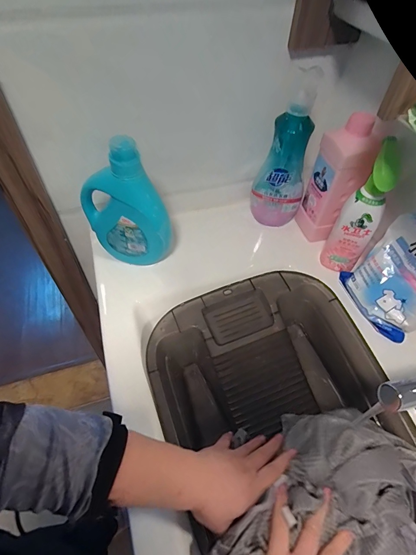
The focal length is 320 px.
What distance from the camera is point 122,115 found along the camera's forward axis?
1.953ft

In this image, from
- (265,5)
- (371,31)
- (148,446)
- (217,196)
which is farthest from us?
(217,196)

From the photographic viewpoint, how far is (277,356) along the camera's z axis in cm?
52.9

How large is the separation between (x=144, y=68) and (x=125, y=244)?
0.979 feet

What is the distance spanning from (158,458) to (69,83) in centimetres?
56.6

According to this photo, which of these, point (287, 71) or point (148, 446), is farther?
point (287, 71)

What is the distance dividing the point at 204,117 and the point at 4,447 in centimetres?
59.3

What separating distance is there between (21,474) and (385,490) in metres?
0.41

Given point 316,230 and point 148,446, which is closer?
point 148,446

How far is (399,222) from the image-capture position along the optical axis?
1.694 feet

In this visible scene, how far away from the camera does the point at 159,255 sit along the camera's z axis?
0.61 metres

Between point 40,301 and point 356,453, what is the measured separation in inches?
69.64

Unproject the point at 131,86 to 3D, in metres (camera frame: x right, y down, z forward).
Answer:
(-0.134, -0.335, 0.569)

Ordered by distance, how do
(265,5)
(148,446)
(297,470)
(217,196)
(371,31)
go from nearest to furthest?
(148,446) < (297,470) < (265,5) < (371,31) < (217,196)

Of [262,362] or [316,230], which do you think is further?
[316,230]

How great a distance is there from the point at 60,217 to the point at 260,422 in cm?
52.6

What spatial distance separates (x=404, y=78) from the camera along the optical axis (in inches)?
13.91

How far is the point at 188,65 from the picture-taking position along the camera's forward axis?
1.772ft

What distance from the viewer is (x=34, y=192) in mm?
604

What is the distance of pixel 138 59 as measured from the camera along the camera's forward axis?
1.747 feet

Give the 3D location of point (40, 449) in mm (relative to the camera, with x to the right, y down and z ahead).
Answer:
(-139, 143, 268)

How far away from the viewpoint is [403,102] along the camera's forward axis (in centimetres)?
36.9

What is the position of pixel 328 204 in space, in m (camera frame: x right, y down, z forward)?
(0.224, -0.136, 0.602)
